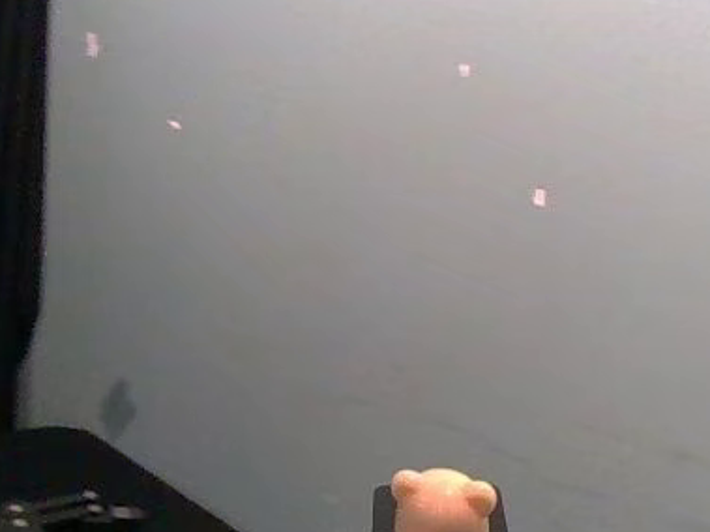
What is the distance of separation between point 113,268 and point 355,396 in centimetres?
38.2

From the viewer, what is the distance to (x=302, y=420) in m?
0.66

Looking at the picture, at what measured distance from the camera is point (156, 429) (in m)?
0.81

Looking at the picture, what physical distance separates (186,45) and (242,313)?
0.28 metres

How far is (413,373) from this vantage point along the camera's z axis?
57.7 centimetres

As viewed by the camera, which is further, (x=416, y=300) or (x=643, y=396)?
(x=416, y=300)

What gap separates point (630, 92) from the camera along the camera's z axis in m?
0.46

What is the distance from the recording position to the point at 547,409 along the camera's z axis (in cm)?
50.0

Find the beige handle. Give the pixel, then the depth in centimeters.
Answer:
[443,525], 13.5 centimeters

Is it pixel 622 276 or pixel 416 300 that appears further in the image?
pixel 416 300

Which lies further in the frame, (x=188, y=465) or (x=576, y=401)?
(x=188, y=465)

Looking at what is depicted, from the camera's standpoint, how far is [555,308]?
0.50m

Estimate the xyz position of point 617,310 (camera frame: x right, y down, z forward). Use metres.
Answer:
(0.170, 0.028, 0.466)

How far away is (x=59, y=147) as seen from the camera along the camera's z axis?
3.077 ft

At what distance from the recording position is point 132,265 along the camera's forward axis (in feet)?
2.74

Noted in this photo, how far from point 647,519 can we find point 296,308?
33.9 centimetres

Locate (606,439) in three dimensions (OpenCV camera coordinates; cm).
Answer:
(16.5, 11.4, 47.2)

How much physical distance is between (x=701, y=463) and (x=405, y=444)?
22.8 cm
